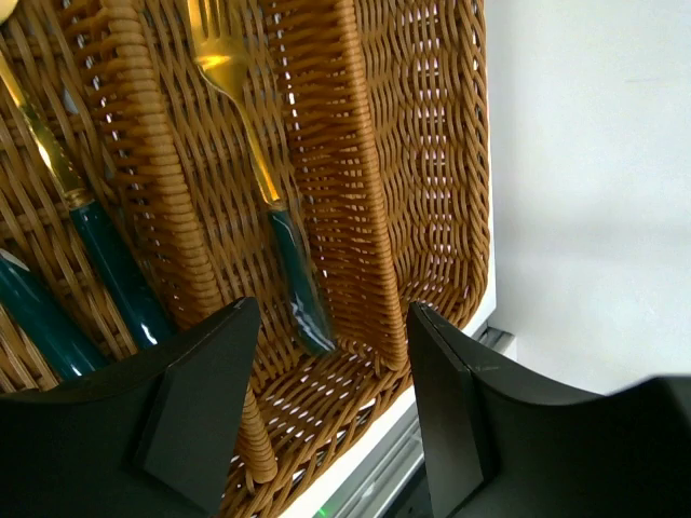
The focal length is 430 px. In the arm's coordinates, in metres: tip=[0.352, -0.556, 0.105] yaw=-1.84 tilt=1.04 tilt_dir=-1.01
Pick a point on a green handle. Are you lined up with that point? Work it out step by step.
Green handle: pixel (308, 310)
Where the gripper would land if lowered vertically: (217, 279)
Offset right in the image ≈ 0.043 m
Offset up in the image ≈ -0.022 m
Image right, in the arm's axes = (cos(yaw), sin(yaw)) = (cos(-1.84), sin(-1.84)) = (-0.266, -0.964)
Image up, in the arm's axes = (-sin(yaw), cos(yaw)) = (0.964, -0.266)
Move = offset right × image right + offset up × image up = 0.043 × (-0.266, -0.964) + (-0.022) × (0.964, -0.266) = (-0.033, -0.036) m
New position = tip + move = (0.352, -0.556) + (-0.033, -0.036) = (0.319, -0.592) m
Length of the move = √((-0.033)² + (-0.036)²) = 0.049 m
Lined up (within 0.02 m)? 0.049 ≥ 0.02, so no
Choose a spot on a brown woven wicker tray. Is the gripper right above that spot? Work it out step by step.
Brown woven wicker tray: pixel (356, 169)
Where the gripper would land if lowered vertically: (217, 279)
Offset right in the image ≈ 0.043 m
Offset up in the image ≈ 0.049 m
Image right, in the arm's axes = (cos(yaw), sin(yaw)) = (cos(-1.84), sin(-1.84)) = (-0.266, -0.964)
Image up, in the arm's axes = (-sin(yaw), cos(yaw)) = (0.964, -0.266)
Move = offset right × image right + offset up × image up = 0.043 × (-0.266, -0.964) + 0.049 × (0.964, -0.266) = (0.036, -0.054) m
New position = tip + move = (0.352, -0.556) + (0.036, -0.054) = (0.388, -0.610) m
Length of the move = √(0.036² + (-0.054)²) = 0.065 m
Lined up (within 0.02 m)? 0.065 ≥ 0.02, so no
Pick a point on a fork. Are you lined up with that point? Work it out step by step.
Fork: pixel (221, 58)
Where the gripper would land if lowered vertically: (217, 279)
Offset right in the image ≈ 0.004 m
Offset up in the image ≈ 0.094 m
Image right, in the arm's axes = (cos(yaw), sin(yaw)) = (cos(-1.84), sin(-1.84)) = (-0.266, -0.964)
Image up, in the arm's axes = (-sin(yaw), cos(yaw)) = (0.964, -0.266)
Move = offset right × image right + offset up × image up = 0.004 × (-0.266, -0.964) + 0.094 × (0.964, -0.266) = (0.090, -0.029) m
New position = tip + move = (0.352, -0.556) + (0.090, -0.029) = (0.442, -0.585) m
Length of the move = √(0.090² + (-0.029)²) = 0.095 m
Lined up (within 0.02 m)? 0.095 ≥ 0.02, so no
